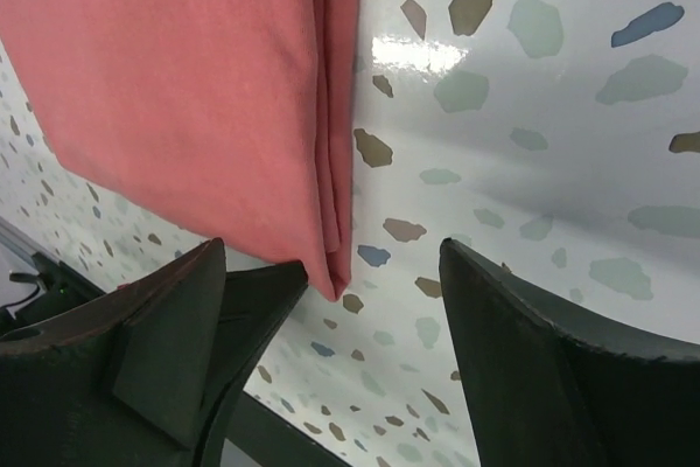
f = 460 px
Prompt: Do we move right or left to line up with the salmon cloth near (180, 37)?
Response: left

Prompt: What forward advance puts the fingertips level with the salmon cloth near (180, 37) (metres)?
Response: 0.088

